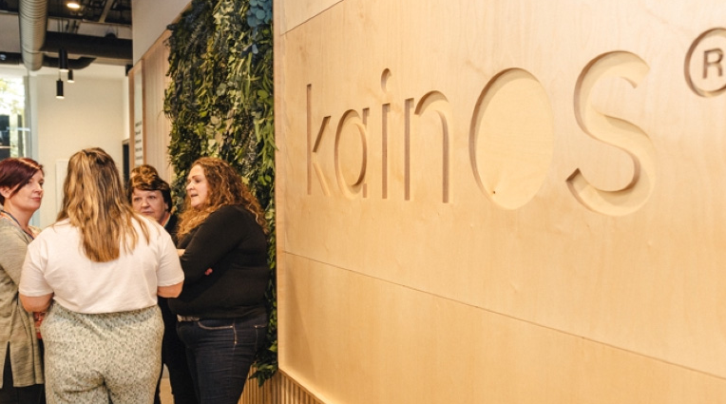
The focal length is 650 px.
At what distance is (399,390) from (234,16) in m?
2.09

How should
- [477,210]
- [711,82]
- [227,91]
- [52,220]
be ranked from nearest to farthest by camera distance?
[711,82] → [477,210] → [227,91] → [52,220]

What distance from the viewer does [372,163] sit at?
85.8 inches

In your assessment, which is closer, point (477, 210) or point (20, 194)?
point (477, 210)

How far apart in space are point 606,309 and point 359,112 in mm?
1206

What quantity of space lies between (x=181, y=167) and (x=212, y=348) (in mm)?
2122

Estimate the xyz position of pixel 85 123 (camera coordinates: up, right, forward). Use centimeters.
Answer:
(134, -474, 1099)

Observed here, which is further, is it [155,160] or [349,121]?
[155,160]

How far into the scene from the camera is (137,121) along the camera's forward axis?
278 inches

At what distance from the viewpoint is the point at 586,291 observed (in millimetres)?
1350

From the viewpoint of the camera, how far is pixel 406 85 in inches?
77.5

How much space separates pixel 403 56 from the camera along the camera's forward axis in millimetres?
1986

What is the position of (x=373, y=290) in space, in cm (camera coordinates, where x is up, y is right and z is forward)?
(-30, 4, 221)

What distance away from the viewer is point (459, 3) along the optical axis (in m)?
1.73

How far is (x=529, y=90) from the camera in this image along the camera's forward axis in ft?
4.95

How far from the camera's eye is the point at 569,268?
4.56 feet

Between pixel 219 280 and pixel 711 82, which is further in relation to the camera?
pixel 219 280

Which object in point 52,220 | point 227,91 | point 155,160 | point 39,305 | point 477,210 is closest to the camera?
point 477,210

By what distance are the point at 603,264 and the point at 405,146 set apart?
0.82m

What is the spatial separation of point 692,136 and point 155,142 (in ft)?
18.0

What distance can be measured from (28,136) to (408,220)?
405 inches

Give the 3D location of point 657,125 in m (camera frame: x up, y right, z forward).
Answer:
(0.14, 0.54, 1.20)

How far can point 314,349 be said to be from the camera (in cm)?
271
